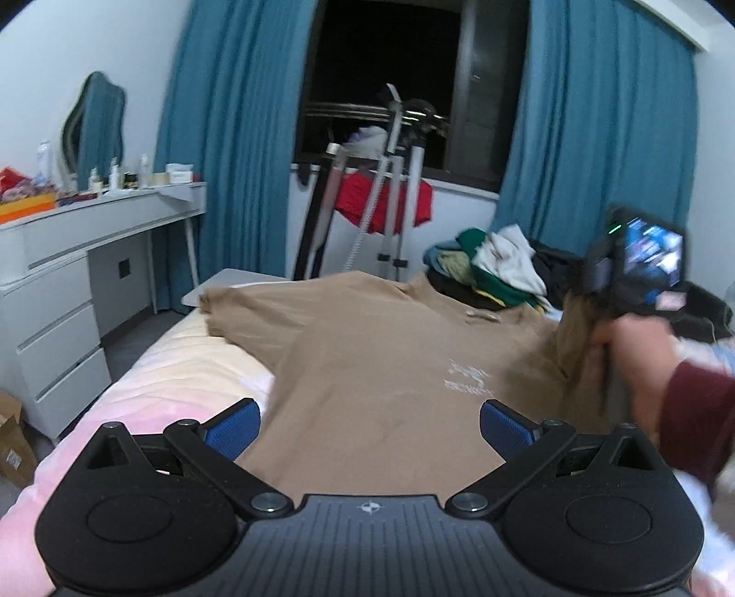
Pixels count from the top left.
Pick the farther one: the surface at (542, 100) or the surface at (169, 142). The surface at (169, 142)
The surface at (279, 66) vs the surface at (143, 209), which is nearer the lens? The surface at (143, 209)
Where in the image can you see a bed? (183, 367)
